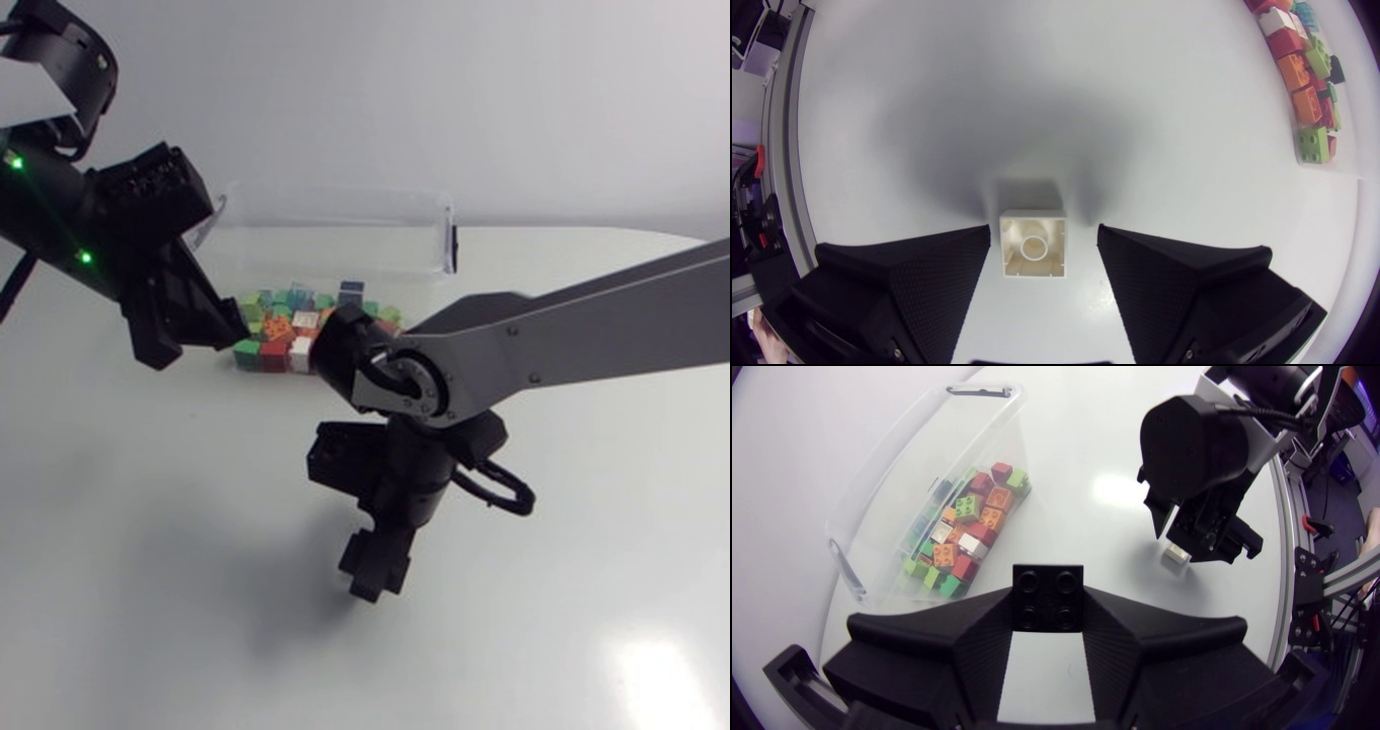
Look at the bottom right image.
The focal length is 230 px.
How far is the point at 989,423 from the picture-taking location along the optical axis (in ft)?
0.647

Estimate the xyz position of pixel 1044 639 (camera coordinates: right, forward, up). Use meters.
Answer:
(-0.003, 0.276, -0.142)

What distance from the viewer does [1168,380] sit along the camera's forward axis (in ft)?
1.486

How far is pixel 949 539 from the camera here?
0.787 feet

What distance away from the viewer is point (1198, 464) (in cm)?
10.4

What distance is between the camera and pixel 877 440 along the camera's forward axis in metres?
0.432

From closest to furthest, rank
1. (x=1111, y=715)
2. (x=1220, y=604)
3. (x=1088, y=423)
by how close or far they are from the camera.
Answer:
(x=1111, y=715) → (x=1220, y=604) → (x=1088, y=423)

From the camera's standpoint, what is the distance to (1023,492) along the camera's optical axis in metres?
0.357

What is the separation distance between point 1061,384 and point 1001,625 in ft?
1.909

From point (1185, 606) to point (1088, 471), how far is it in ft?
0.841

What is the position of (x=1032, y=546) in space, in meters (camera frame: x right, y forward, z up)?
(-0.021, 0.332, -0.023)

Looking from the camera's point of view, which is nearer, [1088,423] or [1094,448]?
[1094,448]

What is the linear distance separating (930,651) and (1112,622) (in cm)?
4.7

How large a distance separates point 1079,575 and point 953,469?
150 millimetres

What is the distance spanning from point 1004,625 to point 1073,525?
260 mm

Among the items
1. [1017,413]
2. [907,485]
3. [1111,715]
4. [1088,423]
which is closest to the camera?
[1111,715]

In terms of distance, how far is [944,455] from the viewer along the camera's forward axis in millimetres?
347

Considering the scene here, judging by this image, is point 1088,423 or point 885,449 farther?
point 1088,423

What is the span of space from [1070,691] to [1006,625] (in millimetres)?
233

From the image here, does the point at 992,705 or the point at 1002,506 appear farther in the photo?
the point at 1002,506

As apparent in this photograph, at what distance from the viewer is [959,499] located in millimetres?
224

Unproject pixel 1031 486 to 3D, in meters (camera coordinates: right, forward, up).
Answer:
(-0.025, 0.374, 0.073)

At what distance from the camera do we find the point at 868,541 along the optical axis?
27.2 cm
